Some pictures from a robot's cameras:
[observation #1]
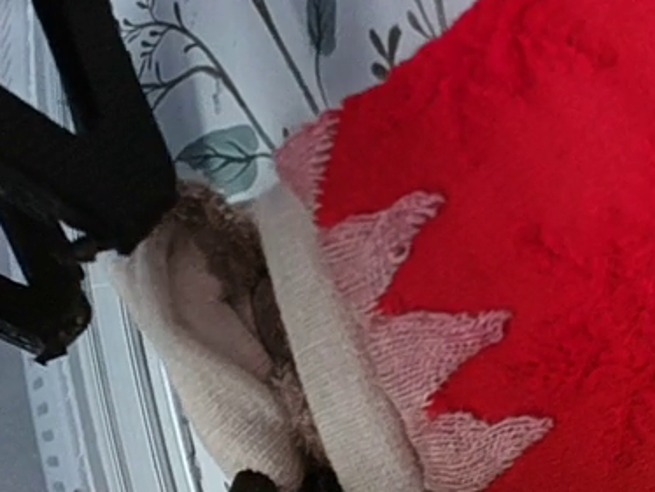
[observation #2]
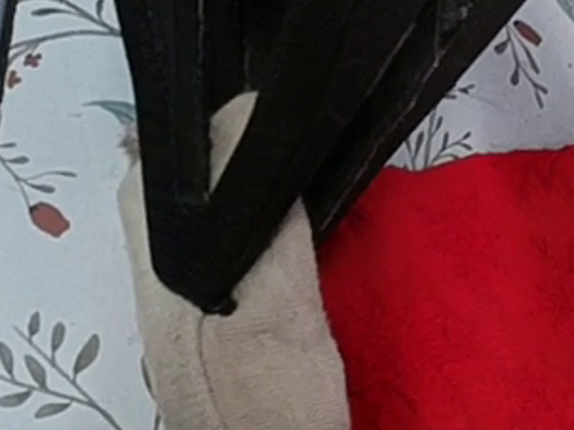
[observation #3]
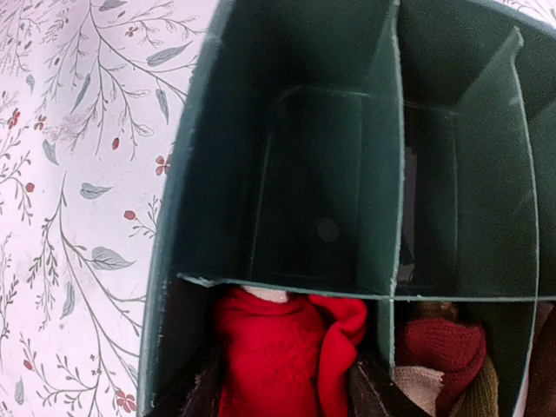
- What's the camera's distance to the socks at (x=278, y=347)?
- 8.1 centimeters.
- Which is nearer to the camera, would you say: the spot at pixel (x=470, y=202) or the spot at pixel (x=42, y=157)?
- The spot at pixel (x=470, y=202).
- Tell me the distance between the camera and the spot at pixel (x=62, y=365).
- 14.1 centimeters.
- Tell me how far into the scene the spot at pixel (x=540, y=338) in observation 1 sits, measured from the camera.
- 6.8 centimeters.
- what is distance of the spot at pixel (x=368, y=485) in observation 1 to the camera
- 7.8 centimeters.
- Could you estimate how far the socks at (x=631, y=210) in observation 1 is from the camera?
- 6.3 centimeters.
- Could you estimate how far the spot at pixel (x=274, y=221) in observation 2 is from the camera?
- 9.7 centimeters.
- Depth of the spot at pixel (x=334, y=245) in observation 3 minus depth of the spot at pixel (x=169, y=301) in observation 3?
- 7.5 centimeters.
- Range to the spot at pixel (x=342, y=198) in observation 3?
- 14.6 centimeters.
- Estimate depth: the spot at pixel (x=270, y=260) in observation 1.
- 9.3 centimeters.
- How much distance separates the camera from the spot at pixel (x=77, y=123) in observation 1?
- 8.4 centimeters.
